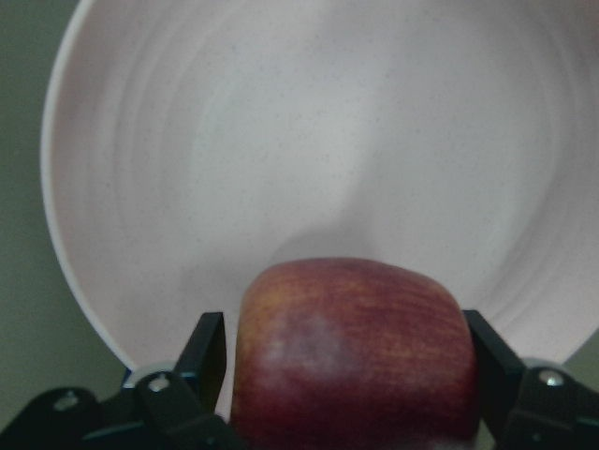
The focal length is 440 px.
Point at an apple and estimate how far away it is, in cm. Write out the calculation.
Position in the image: (357, 358)
Edges: (236, 353), (474, 353)
Size in the image = 474 - 236 = 238 px
Actual size: about 6.5 cm
Distance = focal length * actual size / size in the image = 440 * 6.5 / 238 = 12.0 cm
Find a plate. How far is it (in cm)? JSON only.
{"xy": [226, 140], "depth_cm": 14.9}
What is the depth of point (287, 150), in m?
0.152
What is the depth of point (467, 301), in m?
0.180
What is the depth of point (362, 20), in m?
0.140
